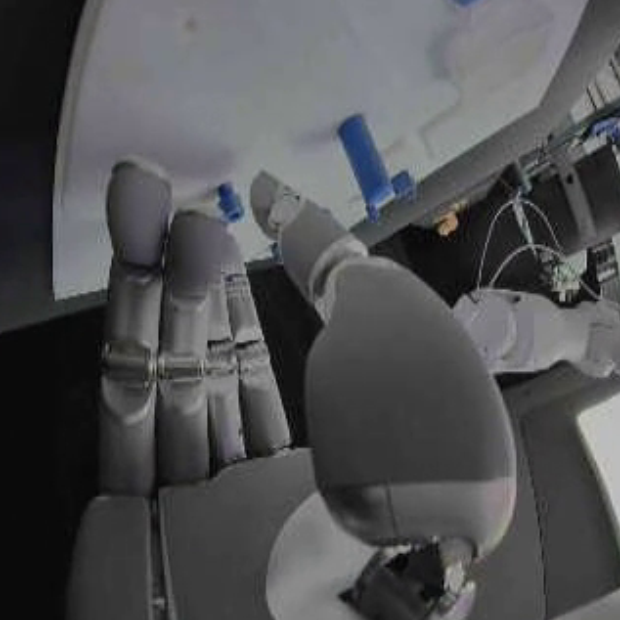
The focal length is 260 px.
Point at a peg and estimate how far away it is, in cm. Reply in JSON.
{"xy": [360, 161], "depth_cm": 12.2}
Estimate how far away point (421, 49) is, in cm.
9.9
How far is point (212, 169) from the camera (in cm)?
12.2
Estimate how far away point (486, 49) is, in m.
0.11
